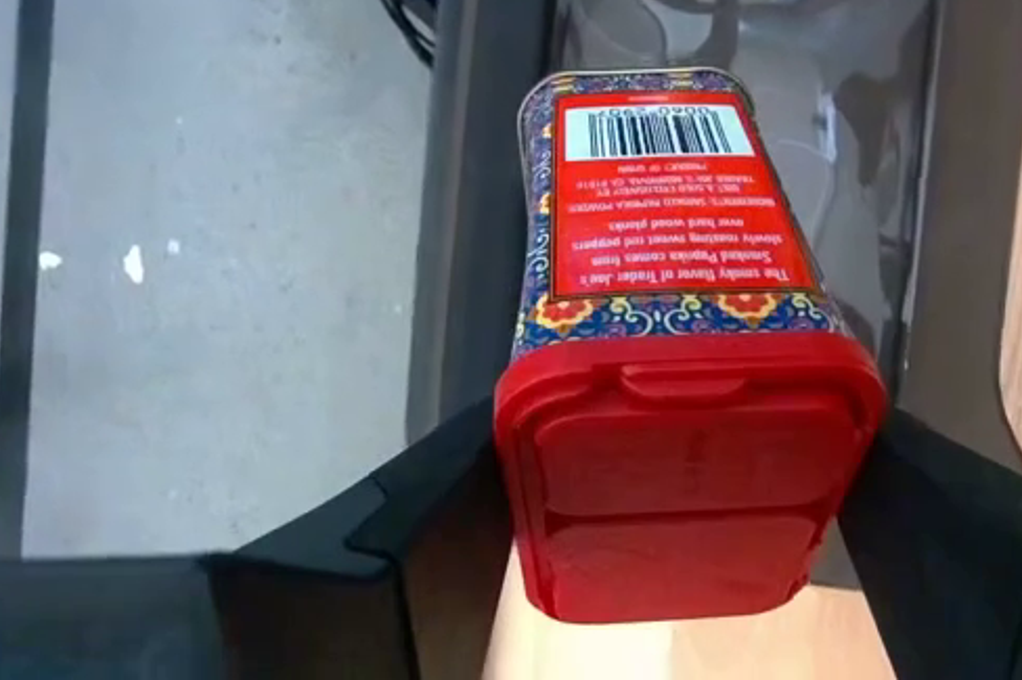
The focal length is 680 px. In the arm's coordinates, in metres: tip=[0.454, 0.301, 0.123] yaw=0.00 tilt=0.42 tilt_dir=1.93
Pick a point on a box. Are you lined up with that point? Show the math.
Box: at (671, 325)
Going straight down, the gripper lands at: (677, 428)
Error right in the image ~ 0.001 m
Error up in the image ~ 0.016 m
Image right, in the arm's axes = (cos(yaw), sin(yaw)) = (cos(0.00), sin(0.00)) = (1.000, 0.000)
Image up, in the arm's axes = (-sin(yaw), cos(yaw)) = (0.000, 1.000)
Move = error right * image right + error up * image up = 0.001 * (1.000, 0.000) + 0.016 * (0.000, 1.000) = (0.001, 0.016) m
Target = tip + move = (0.454, 0.301) + (0.001, 0.016) = (0.455, 0.317) m
Distance to move = sqrt(0.001**2 + 0.016**2) = 0.016 m
Lined up (within 0.02 m)? 0.016 < 0.02, so yes
